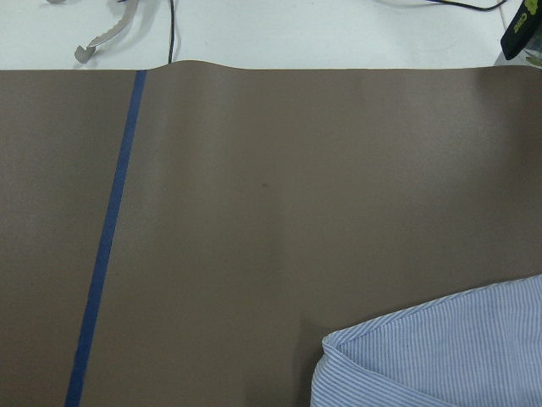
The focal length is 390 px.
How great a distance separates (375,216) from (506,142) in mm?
128

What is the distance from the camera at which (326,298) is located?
0.28m

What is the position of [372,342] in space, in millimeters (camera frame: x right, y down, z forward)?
(68, 92, 265)

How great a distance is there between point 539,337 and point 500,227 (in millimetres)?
79

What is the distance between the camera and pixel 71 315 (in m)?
0.28

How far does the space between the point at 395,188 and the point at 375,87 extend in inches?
3.86

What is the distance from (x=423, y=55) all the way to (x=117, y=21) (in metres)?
0.41

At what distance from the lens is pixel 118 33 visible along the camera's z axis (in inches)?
20.72

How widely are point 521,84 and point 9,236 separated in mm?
441

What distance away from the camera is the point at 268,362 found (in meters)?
0.26

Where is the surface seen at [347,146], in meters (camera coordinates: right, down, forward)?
(0.063, -0.049, 0.325)

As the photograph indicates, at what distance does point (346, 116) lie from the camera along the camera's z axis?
0.34 meters

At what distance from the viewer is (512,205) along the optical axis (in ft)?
0.98

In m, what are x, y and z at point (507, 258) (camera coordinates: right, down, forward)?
(0.171, 0.038, 0.284)

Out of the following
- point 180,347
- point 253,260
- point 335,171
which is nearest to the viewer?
point 180,347

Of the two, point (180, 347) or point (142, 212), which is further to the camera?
point (142, 212)

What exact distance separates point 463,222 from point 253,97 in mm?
200

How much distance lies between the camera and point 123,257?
29.7cm

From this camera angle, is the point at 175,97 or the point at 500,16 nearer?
the point at 175,97

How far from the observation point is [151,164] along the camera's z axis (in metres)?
0.33

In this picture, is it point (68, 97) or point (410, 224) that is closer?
point (410, 224)

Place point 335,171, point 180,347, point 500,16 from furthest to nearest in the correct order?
point 500,16 → point 335,171 → point 180,347

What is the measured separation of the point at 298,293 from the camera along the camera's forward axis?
0.28 meters
